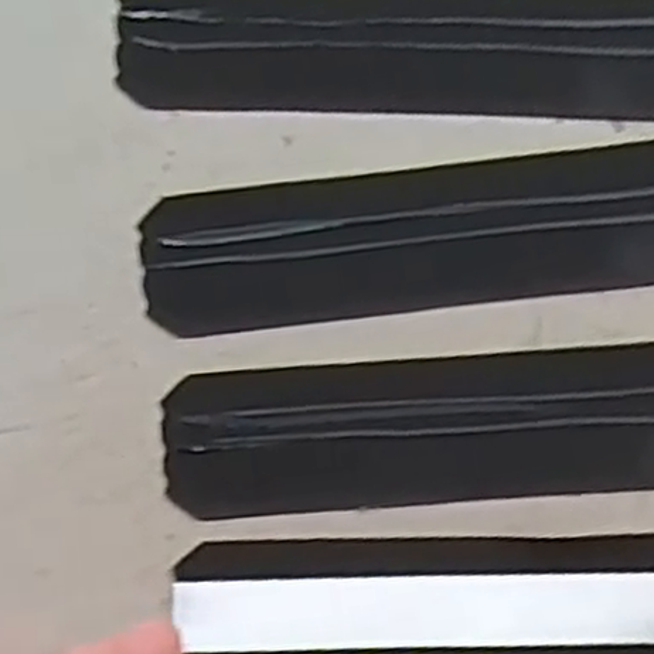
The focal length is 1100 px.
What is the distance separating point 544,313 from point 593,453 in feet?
0.11

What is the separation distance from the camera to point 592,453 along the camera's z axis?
9.61 inches

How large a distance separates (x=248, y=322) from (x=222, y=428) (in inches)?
0.97

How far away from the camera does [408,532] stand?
0.24 metres

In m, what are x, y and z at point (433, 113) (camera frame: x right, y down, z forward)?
(0.024, -0.049, 0.252)

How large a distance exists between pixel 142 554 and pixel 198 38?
11.7 cm

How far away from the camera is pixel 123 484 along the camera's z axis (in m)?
0.24

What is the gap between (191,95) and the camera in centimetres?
25.0

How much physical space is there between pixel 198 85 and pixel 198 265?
4.1 centimetres

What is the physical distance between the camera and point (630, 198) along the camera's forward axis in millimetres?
251

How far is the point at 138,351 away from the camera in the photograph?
243 mm

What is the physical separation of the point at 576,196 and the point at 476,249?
1.00 inches

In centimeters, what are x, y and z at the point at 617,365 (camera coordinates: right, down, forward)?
(6.4, 0.9, 24.6)

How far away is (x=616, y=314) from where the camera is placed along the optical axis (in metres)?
0.25

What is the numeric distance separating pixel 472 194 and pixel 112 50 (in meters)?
0.09

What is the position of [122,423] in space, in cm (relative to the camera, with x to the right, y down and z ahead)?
(-4.5, 2.1, 24.1)

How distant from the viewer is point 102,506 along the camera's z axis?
0.24m

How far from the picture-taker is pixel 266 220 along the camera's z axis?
0.25 metres
